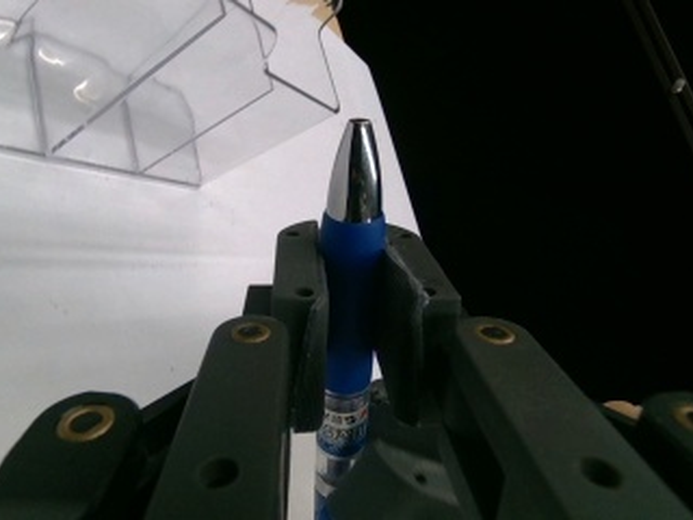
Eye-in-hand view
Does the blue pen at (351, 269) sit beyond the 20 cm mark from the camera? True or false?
False.
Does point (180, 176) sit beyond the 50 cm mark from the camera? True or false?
False.
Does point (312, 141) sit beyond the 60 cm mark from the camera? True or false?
False.
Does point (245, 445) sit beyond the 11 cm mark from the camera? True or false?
False.
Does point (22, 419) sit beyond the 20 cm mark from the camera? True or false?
False.
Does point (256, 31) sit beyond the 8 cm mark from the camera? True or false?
True.
